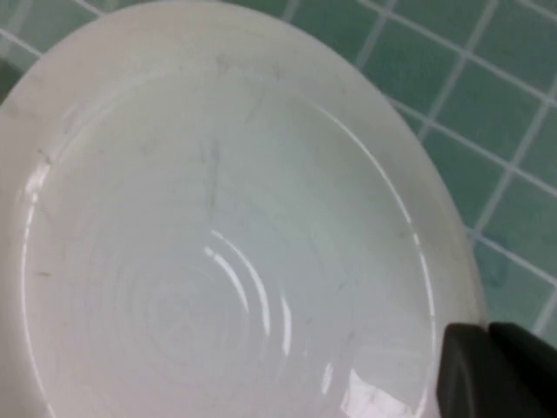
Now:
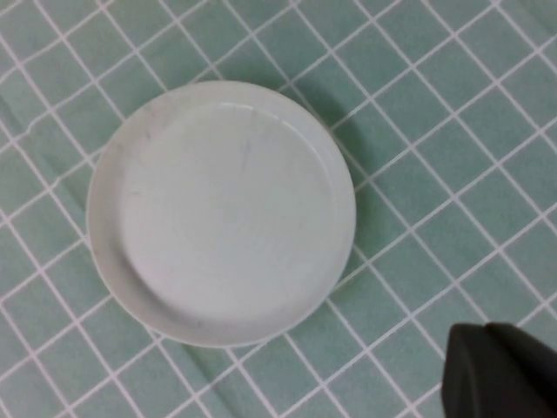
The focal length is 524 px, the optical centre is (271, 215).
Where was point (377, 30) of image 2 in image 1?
out of view
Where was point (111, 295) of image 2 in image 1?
out of view
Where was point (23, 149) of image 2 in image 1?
out of view
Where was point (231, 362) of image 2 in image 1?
out of view
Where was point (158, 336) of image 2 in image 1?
out of view
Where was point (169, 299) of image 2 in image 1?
out of view
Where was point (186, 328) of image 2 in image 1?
out of view
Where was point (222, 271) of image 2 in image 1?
out of view
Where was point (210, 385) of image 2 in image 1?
out of view
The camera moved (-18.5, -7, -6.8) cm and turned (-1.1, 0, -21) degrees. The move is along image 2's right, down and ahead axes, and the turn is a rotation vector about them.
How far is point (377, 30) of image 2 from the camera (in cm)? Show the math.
Match in image 1: out of view, so can't triangulate
Depth ≈ 40.8 cm
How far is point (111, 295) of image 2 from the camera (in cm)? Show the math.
Match in image 1: out of view, so can't triangulate
Depth ≈ 39.6 cm
